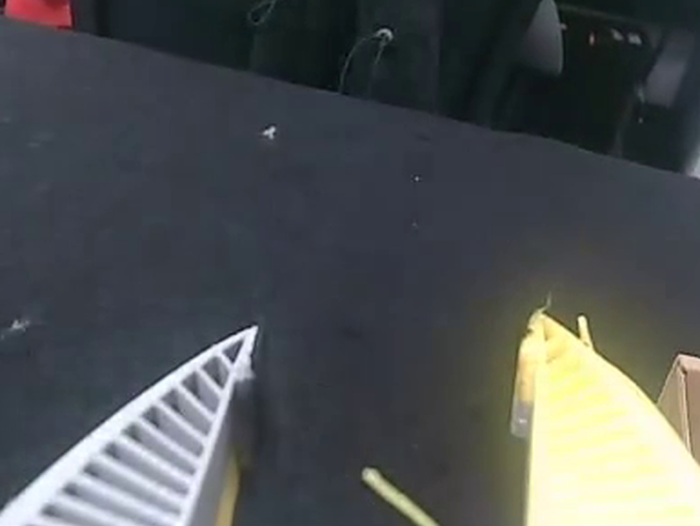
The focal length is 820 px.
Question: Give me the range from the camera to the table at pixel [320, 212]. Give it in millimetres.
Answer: The camera is separated from the table at pixel [320, 212] by 419 millimetres.

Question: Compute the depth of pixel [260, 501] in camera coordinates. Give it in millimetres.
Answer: Seen from the camera, pixel [260, 501] lies at a depth of 275 millimetres.

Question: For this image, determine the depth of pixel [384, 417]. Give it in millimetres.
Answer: In camera coordinates, pixel [384, 417] has a depth of 310 millimetres.

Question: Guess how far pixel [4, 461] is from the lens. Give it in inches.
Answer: The depth of pixel [4, 461] is 10.9 inches.

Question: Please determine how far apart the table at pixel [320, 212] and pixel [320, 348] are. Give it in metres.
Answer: The actual distance between the table at pixel [320, 212] and pixel [320, 348] is close to 0.103 metres.

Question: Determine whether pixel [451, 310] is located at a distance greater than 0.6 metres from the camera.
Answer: Nope

